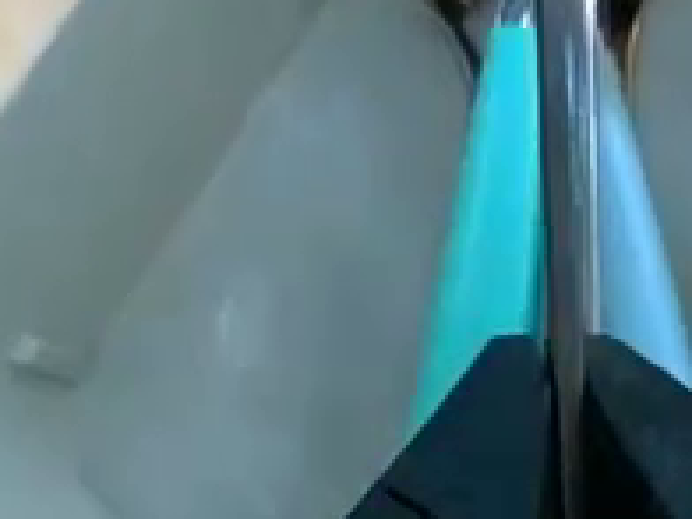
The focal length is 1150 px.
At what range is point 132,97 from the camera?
0.623ft

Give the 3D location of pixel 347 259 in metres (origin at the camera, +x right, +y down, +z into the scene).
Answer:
(0.001, 0.000, 0.202)

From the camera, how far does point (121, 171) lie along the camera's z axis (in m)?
0.20

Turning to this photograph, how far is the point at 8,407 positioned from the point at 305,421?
48 millimetres

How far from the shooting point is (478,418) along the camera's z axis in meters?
0.09

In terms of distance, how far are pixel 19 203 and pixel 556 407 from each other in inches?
4.55

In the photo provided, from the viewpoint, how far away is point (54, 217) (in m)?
0.19

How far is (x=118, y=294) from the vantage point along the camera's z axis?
208 mm

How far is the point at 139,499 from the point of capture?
202 millimetres

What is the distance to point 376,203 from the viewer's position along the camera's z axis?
202 mm

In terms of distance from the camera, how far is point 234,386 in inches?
7.98

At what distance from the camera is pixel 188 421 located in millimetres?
203

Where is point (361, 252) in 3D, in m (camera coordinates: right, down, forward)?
(0.003, -0.001, 0.201)

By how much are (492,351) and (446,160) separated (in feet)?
0.34

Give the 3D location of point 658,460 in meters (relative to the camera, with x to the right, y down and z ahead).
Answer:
(0.021, 0.014, 0.077)
